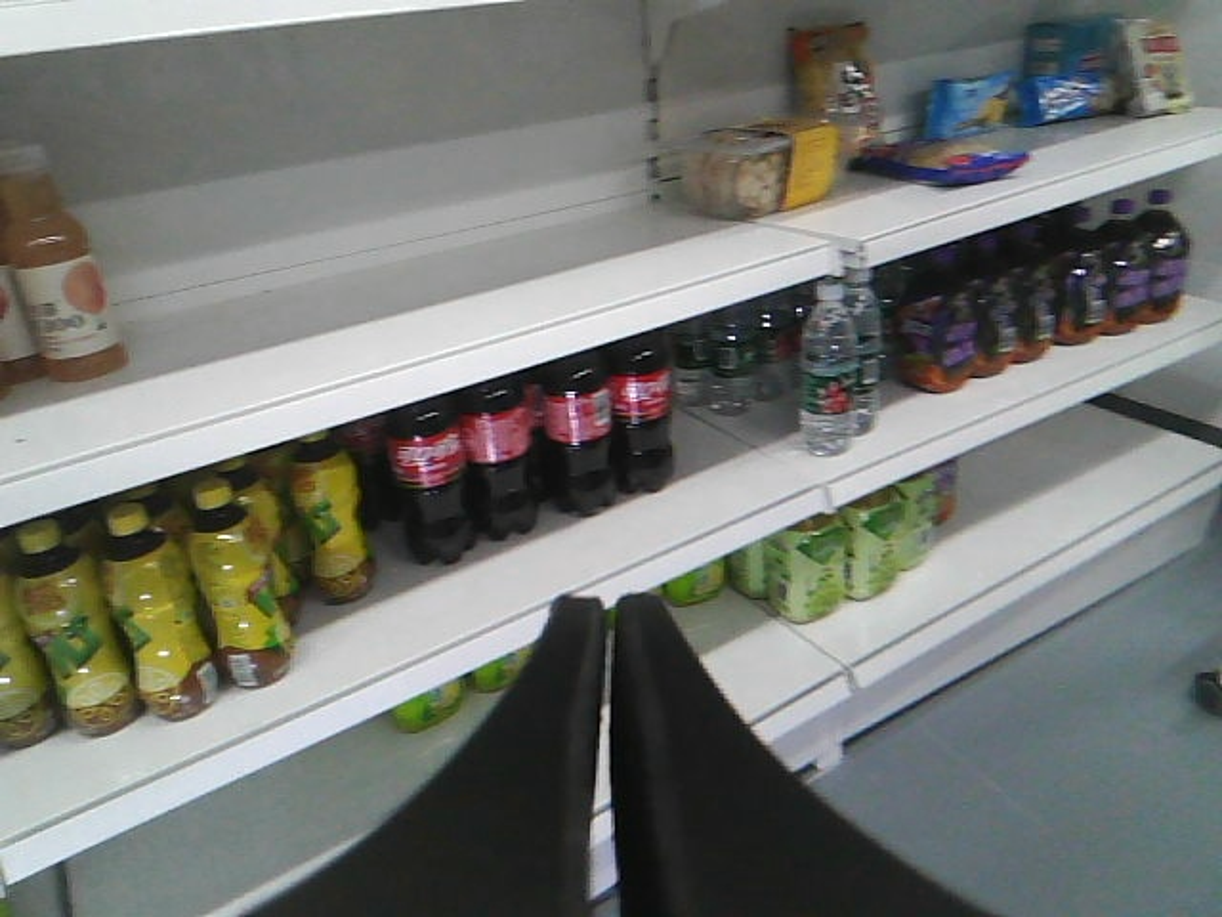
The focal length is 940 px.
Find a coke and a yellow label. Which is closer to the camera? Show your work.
Coke: pixel (642, 457), depth: about 111.8 cm
Yellow label: pixel (231, 568), depth: about 83.0 cm
Depths: 83.0 < 111.8
Answer: yellow label
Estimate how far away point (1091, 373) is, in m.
1.355
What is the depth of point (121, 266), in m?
0.964
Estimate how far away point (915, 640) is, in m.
1.263
